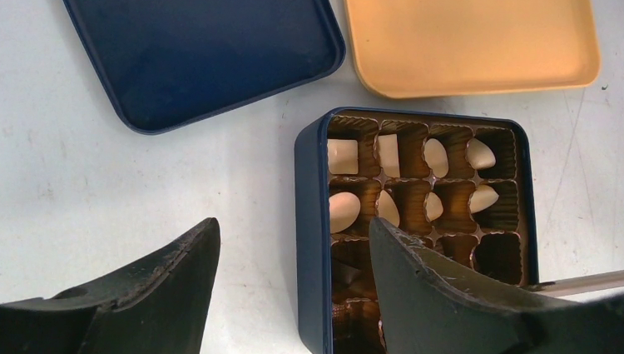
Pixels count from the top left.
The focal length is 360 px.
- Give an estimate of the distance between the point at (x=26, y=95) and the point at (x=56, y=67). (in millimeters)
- roughly 26 mm
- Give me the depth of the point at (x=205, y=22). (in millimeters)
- Somewhere near 272 mm.
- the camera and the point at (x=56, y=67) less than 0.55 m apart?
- yes
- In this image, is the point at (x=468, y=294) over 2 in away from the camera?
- yes
